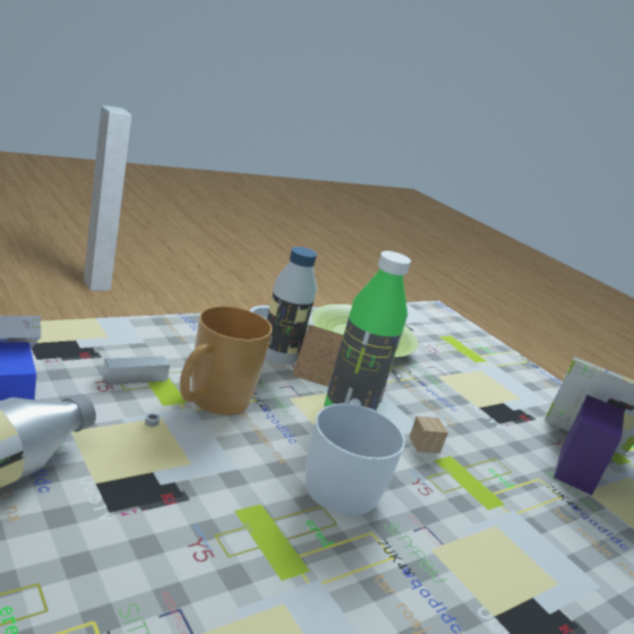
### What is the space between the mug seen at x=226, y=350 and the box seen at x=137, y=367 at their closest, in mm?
Approximately 26 millimeters.

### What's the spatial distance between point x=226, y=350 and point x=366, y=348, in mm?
Approximately 141 millimeters.

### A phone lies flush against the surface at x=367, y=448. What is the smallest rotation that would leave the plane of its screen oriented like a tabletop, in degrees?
Approximately 84 deg.

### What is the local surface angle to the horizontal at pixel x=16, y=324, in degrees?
Approximately 52 deg.

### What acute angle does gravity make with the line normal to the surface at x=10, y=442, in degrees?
Approximately 51 deg.

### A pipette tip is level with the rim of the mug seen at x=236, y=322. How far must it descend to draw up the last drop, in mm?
Approximately 83 millimeters.

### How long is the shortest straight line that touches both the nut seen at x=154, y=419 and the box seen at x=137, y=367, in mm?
Approximately 62 millimeters.

